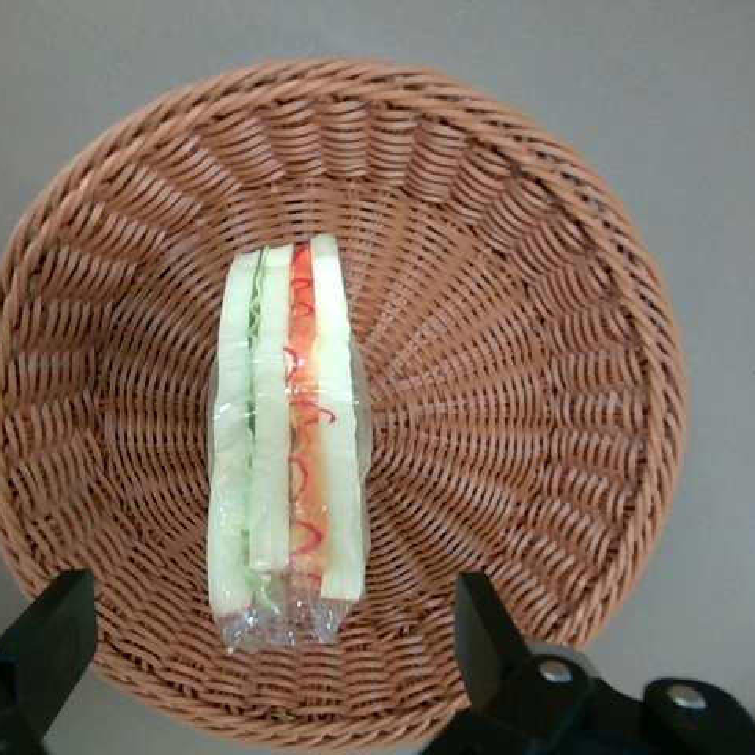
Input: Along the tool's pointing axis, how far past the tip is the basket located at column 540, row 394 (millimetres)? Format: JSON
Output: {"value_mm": 129}
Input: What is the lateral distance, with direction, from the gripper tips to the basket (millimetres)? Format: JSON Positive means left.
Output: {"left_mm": -114}
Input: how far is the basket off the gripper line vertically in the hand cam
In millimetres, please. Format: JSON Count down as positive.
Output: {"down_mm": -28}
